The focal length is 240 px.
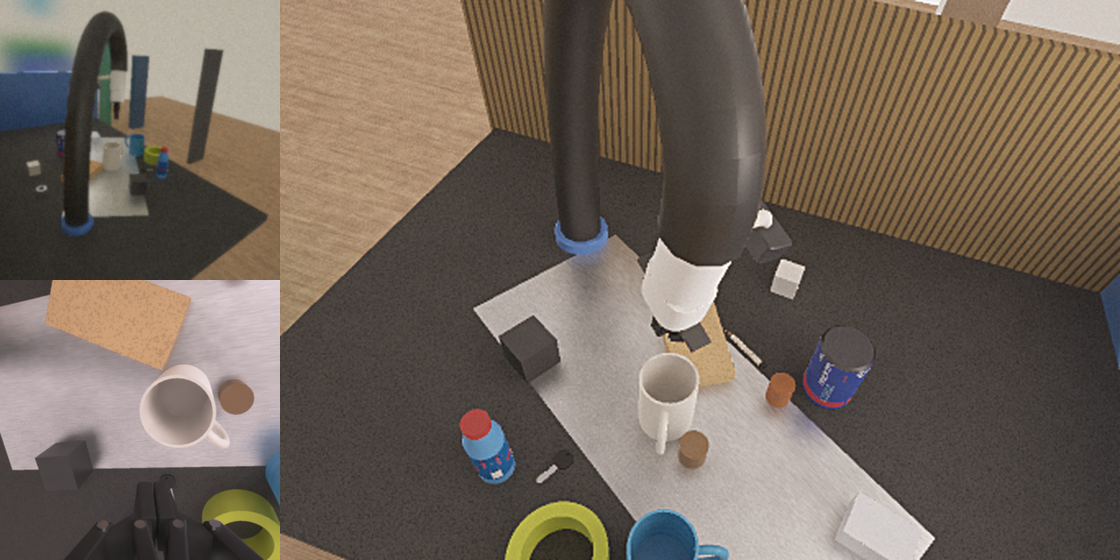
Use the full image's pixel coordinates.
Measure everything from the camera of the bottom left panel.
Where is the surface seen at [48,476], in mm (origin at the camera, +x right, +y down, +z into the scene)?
(-137, 84, 355)

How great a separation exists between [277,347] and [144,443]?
0.214 m

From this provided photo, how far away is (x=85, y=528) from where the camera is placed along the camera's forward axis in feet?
1.466

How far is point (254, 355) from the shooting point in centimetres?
29.2

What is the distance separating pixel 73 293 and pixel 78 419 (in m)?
0.177

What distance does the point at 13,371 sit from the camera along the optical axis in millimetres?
377

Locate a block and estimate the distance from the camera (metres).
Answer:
(64, 465), 0.341 metres

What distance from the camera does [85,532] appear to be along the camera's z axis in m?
0.451

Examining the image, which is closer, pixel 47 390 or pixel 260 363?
pixel 260 363

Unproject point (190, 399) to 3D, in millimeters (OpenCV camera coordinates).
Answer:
(69, -27, 323)

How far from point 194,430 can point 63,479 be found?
206mm

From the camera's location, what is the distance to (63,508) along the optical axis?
17.49 inches

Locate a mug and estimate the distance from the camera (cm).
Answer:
(181, 410), 33.0 cm

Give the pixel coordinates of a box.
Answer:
[120,316]

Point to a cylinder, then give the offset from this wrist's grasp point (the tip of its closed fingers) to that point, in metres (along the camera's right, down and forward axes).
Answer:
(236, 396), offset (0.106, -0.069, 0.149)

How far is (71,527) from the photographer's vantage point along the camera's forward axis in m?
0.455

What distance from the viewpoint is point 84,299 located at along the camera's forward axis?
29.1cm

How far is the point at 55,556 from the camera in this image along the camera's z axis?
19.35 inches

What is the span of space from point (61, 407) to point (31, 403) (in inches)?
2.11

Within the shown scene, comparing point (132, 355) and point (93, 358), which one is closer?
point (132, 355)

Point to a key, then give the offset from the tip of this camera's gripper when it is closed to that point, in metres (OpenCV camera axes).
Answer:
(170, 481), offset (0.040, 0.053, 0.239)

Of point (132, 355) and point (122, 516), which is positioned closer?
point (132, 355)
